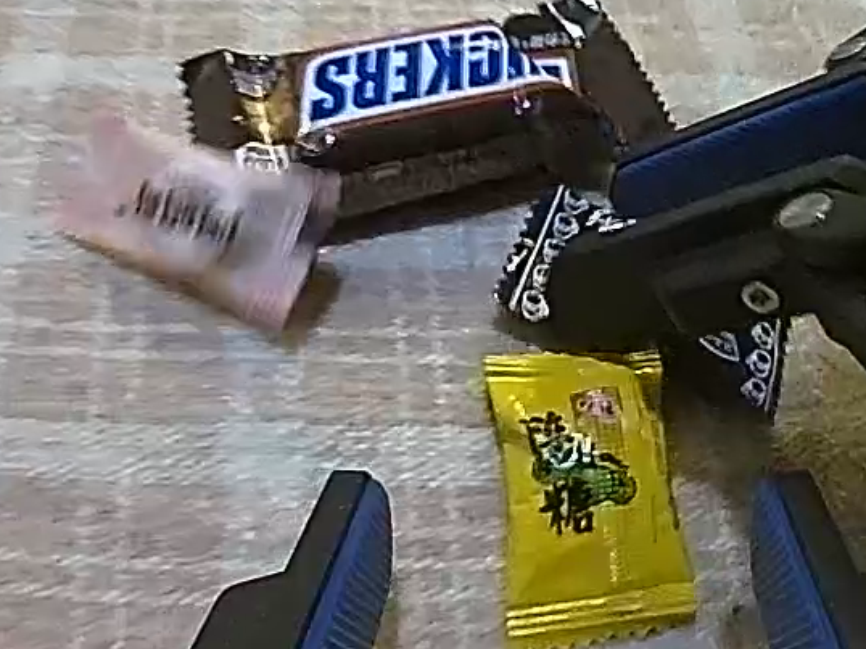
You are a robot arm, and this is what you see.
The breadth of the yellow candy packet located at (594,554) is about 2.5cm.
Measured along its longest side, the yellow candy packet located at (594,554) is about 4.3cm.
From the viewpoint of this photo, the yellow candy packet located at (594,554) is 13.9cm away.
